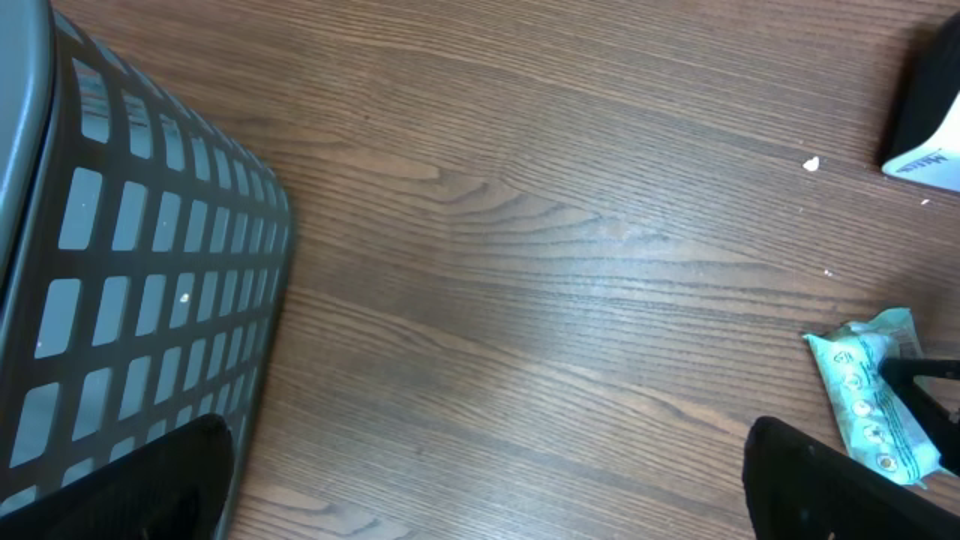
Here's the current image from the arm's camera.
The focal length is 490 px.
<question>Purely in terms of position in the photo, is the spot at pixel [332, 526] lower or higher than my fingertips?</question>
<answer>The spot at pixel [332, 526] is lower in the photo.</answer>
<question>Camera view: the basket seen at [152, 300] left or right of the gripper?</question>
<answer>Should be left.</answer>
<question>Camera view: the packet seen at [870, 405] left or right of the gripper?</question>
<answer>Should be right.</answer>
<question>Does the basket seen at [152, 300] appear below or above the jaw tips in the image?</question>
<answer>The basket seen at [152, 300] appears above the jaw tips in the image.</answer>
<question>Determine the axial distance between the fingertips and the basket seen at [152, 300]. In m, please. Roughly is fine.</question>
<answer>Roughly 0.12m ahead of the tips.</answer>
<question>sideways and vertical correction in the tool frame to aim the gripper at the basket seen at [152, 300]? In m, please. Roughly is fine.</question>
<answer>Move 0.15m left and 0.04m down.</answer>
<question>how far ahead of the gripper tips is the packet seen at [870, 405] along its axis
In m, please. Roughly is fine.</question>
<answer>Approx. 0.20m.</answer>
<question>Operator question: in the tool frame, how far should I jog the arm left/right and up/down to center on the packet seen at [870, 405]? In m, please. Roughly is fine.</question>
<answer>You'd move 0.28m right and 0.17m down.</answer>
